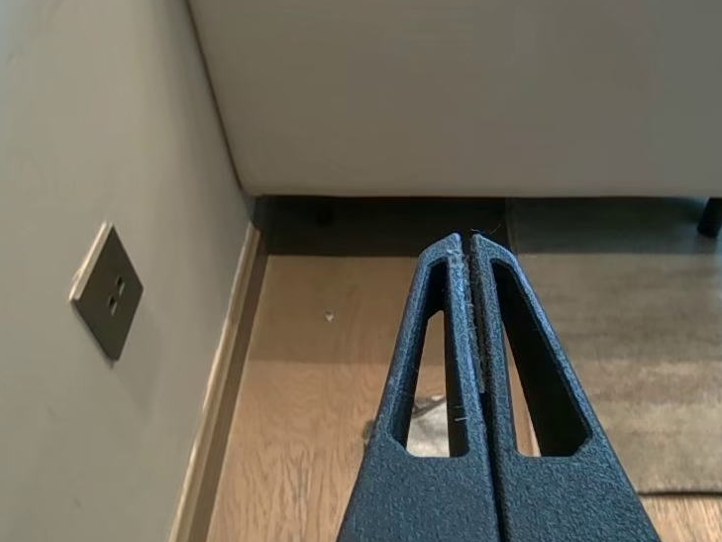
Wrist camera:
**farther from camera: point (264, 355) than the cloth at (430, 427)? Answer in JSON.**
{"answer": true}

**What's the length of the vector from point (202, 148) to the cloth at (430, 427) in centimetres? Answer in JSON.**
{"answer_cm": 43.2}

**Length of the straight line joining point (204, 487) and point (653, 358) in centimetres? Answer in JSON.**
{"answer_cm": 62.2}

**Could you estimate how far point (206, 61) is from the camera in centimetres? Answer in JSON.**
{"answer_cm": 81.0}

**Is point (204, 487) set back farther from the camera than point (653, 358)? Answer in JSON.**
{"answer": false}

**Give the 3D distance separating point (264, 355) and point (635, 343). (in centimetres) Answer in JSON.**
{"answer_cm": 53.5}

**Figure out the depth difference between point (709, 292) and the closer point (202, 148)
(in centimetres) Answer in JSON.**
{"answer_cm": 15.2}

